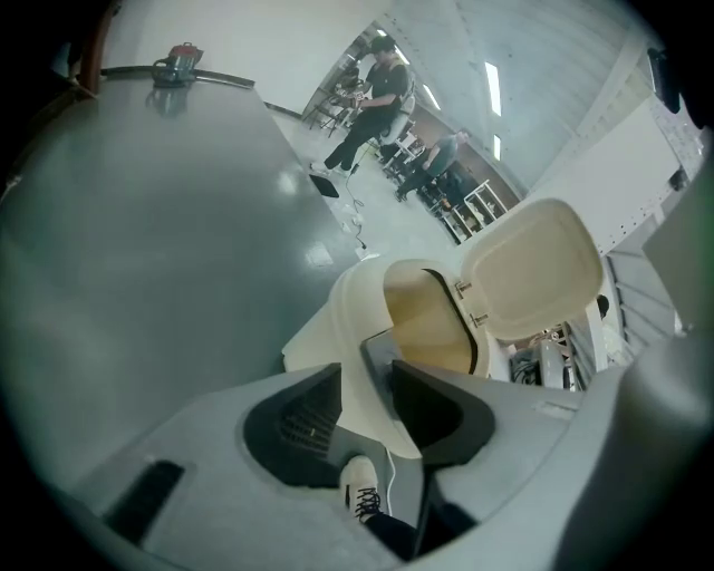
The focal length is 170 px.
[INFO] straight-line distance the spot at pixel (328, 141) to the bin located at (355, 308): 346.8 cm
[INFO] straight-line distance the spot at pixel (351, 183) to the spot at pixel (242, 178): 173.0 cm
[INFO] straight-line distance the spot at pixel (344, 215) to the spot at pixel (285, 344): 133.2 cm
